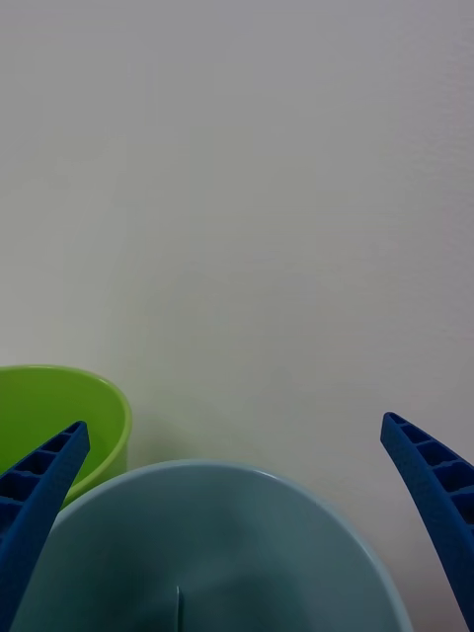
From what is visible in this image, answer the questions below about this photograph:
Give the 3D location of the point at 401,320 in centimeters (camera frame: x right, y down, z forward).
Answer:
(10.4, 0.1, 23.9)

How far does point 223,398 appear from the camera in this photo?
0.331 m

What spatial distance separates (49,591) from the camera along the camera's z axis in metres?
0.178

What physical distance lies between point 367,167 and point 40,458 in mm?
223

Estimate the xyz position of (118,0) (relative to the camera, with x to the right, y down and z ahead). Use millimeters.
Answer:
(-89, -250, 301)

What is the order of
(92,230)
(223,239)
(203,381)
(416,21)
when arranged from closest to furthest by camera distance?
(416,21)
(223,239)
(203,381)
(92,230)

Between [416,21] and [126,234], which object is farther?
[126,234]

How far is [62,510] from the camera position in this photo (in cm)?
19.0

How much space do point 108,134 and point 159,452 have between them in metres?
0.302

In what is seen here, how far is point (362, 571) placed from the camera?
0.174m

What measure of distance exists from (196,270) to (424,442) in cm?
23.4

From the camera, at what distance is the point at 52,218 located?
404 millimetres

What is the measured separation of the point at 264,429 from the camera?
0.313m

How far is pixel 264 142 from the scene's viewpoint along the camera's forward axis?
0.857 ft

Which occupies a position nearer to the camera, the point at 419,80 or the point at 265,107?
the point at 419,80

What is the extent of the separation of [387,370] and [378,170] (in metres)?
0.124

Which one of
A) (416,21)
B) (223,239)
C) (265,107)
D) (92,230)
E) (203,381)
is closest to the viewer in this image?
(416,21)

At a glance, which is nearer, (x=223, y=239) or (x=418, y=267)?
(x=418, y=267)

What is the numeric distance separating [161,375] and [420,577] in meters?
0.256

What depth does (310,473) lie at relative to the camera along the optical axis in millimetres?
299

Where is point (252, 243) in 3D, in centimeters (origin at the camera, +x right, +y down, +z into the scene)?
(1.4, -5.5, 28.4)

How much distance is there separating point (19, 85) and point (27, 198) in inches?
4.35

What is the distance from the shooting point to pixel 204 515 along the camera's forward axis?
233mm
